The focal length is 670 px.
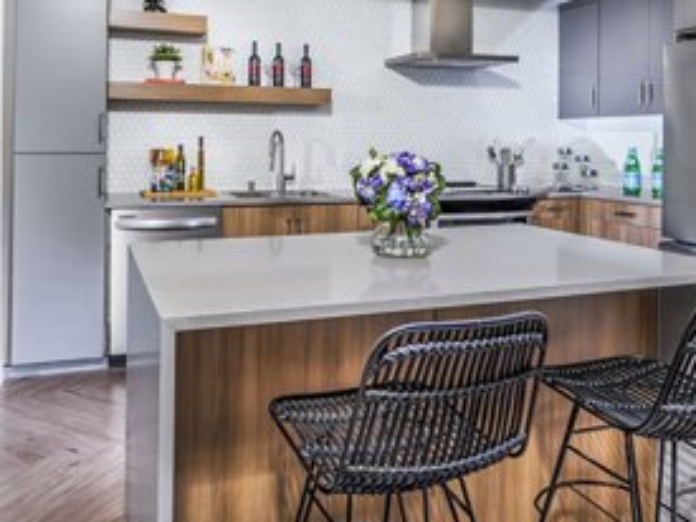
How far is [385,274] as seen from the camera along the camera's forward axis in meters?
1.76

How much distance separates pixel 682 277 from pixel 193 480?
1.32m

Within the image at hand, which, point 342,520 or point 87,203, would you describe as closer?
point 342,520

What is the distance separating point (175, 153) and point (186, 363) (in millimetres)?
2723

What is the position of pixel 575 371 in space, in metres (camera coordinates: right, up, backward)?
(0.57, -0.27, -1.89)

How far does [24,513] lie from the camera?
2.21 m

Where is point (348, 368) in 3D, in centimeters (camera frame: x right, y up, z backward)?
(-1, -26, -175)

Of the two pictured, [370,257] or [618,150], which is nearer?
[370,257]

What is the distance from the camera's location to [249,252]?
2010mm

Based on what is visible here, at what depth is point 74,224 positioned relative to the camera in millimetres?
3316

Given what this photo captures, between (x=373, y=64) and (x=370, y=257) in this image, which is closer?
(x=370, y=257)

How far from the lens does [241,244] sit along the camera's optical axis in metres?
2.14

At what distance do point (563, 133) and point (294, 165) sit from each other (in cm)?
216

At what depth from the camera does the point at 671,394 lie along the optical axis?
1697mm

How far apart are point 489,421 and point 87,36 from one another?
279 cm

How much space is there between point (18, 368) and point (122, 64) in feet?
6.09

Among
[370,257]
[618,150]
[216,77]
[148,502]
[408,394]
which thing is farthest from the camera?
[618,150]

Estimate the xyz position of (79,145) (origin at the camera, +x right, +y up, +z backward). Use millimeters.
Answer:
(-1401, 595, -3266)

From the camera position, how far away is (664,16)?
4256 millimetres

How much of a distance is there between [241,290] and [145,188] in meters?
2.79

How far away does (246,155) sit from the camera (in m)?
4.27

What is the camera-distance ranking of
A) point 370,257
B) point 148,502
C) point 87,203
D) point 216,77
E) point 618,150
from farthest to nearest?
1. point 618,150
2. point 216,77
3. point 87,203
4. point 370,257
5. point 148,502

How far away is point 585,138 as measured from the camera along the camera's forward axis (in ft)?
17.2
